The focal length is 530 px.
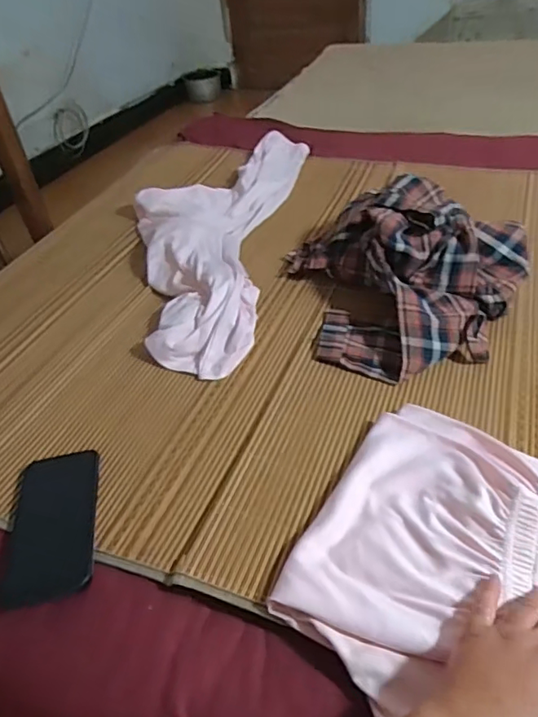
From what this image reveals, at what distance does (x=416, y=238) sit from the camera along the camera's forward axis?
74.8cm

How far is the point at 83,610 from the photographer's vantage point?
1.521ft

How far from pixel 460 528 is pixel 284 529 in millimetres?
160

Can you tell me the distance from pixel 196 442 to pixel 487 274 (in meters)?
0.451

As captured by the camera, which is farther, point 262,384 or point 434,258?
point 434,258

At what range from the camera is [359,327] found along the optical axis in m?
0.719

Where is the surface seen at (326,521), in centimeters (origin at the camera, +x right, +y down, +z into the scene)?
(5.3, 15.1, 49.6)

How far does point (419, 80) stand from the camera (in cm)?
176.4

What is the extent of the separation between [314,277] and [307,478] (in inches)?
14.90

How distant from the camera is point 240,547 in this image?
49.2 cm

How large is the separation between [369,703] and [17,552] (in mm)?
340

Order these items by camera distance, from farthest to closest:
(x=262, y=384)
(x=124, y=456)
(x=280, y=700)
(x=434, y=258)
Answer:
(x=434, y=258) > (x=262, y=384) > (x=124, y=456) > (x=280, y=700)

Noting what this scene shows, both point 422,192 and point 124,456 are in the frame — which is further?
point 422,192

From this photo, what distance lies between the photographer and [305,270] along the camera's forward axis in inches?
33.04

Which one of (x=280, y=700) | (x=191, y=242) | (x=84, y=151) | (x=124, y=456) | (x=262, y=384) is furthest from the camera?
(x=84, y=151)

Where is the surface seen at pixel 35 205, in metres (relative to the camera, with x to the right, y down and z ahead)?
(-0.635, -0.416, 1.450)

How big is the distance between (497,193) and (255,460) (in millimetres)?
742

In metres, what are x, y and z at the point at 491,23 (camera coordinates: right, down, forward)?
(0.969, -1.463, 2.326)

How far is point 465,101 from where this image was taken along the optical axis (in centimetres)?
164.2

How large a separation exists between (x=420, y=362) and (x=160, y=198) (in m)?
0.572

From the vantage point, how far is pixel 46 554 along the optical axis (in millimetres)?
499

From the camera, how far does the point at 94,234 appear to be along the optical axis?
1005 mm

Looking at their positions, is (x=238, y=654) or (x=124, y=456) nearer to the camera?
(x=238, y=654)
